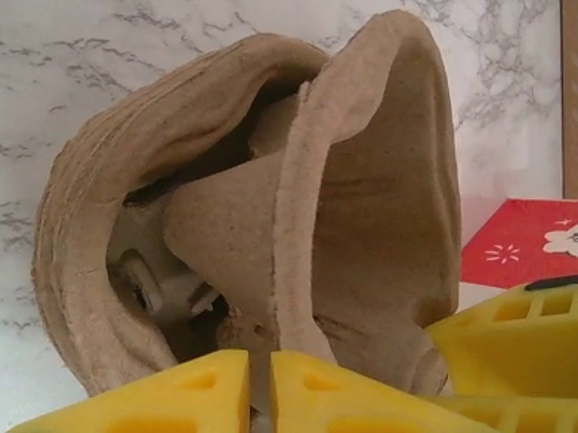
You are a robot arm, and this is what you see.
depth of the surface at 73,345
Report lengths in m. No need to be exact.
0.11 metres.
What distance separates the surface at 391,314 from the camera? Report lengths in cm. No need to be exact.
18 centimetres.
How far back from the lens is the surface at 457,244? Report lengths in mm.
181 millimetres.
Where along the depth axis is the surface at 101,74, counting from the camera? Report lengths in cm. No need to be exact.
17 centimetres.
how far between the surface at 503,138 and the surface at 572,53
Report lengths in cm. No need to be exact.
13 centimetres.
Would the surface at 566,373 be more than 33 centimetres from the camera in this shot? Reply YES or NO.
NO.
